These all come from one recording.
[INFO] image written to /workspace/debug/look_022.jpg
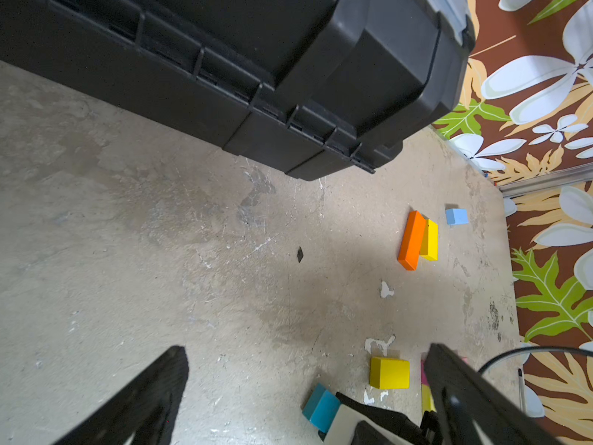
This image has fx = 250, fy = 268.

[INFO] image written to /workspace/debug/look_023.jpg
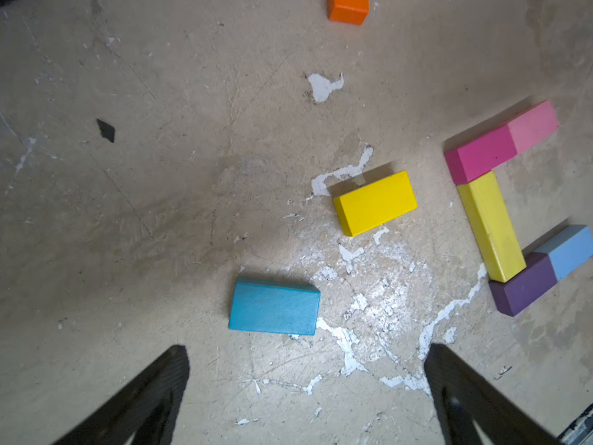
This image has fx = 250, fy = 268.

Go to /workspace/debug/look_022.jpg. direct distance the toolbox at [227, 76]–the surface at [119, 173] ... 0.12 m.
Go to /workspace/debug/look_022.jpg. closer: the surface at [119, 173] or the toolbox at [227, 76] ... The toolbox at [227, 76].
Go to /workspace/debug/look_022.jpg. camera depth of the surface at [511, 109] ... 0.49 m.
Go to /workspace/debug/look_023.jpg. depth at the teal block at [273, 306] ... 0.17 m.
